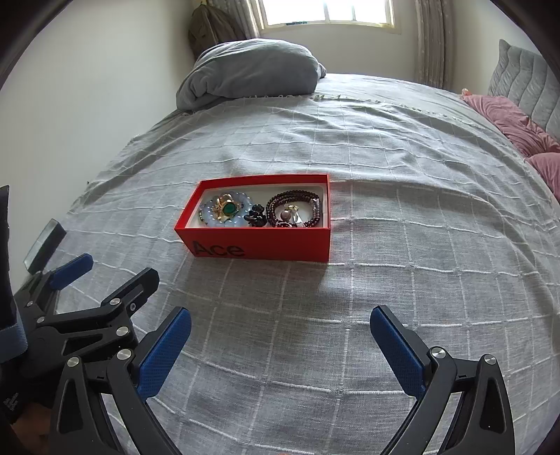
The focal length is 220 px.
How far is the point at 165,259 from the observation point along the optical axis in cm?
28.0

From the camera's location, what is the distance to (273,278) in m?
0.239

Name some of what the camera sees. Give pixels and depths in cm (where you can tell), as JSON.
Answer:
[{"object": "grey padded headboard", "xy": [525, 81]}, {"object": "green stone", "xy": [228, 208], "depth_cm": 25.4}, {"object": "folded grey duvet", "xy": [252, 68], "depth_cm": 58.6}, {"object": "red box", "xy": [259, 245], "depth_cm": 23.4}, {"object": "window", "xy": [325, 12]}, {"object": "pale blue bead bracelet", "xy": [209, 218]}]

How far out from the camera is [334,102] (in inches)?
22.92

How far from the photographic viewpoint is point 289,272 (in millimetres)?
241

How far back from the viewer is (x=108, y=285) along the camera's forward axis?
269mm

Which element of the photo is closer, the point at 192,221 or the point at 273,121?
the point at 192,221

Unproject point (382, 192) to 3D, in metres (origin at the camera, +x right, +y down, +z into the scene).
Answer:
(0.152, -0.080, 0.292)

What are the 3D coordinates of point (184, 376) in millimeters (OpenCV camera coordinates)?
(-103, 138, 182)

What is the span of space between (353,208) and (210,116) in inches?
24.73

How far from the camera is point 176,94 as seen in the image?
0.690 meters

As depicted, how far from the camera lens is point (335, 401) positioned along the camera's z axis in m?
0.152

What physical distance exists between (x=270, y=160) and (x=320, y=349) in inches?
13.21

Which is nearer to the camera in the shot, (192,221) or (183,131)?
(192,221)

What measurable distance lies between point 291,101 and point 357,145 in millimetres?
398

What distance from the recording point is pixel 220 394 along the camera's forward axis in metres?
0.169

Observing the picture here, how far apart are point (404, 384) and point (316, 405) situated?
12.6 centimetres

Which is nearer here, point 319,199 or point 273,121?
point 319,199
